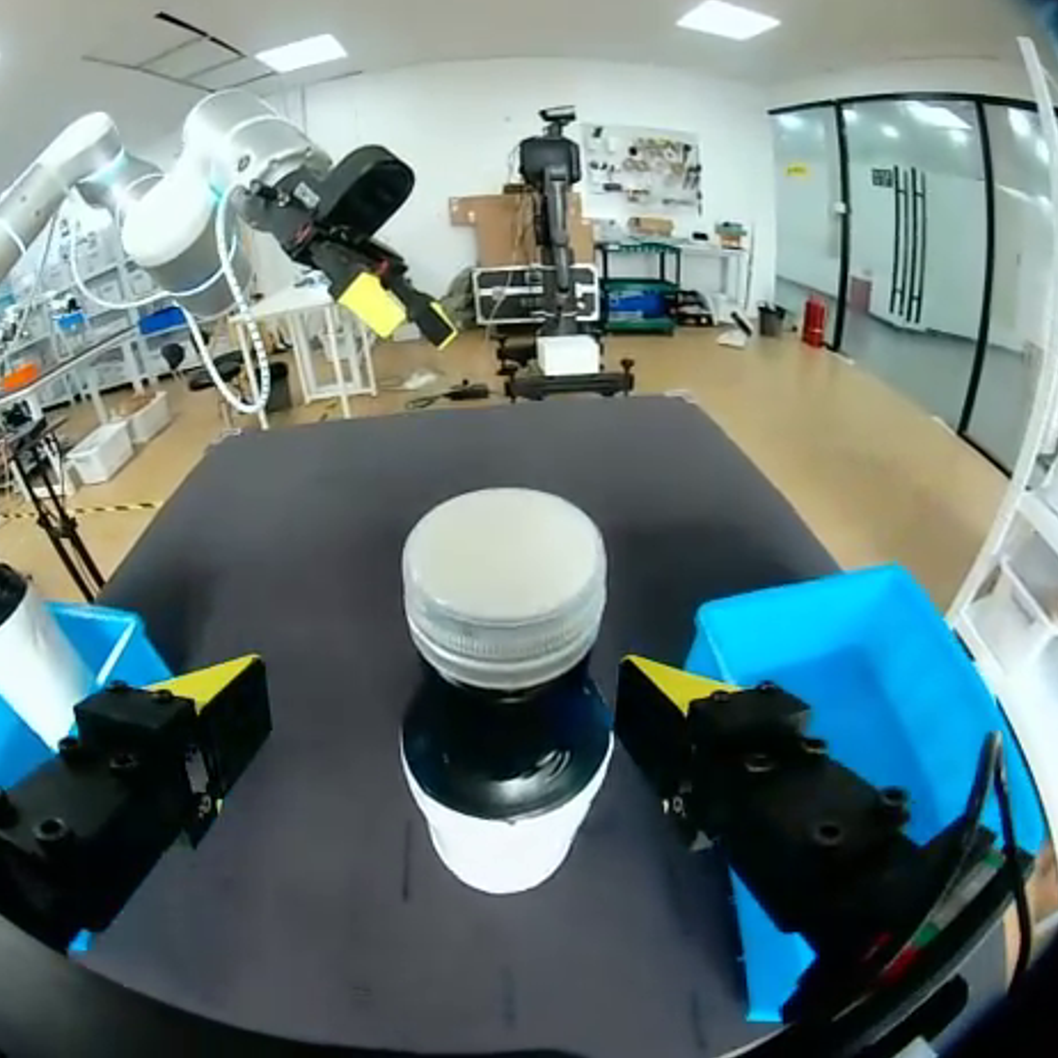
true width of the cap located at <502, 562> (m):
0.037
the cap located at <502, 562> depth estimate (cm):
8.8
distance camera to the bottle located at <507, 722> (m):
0.094
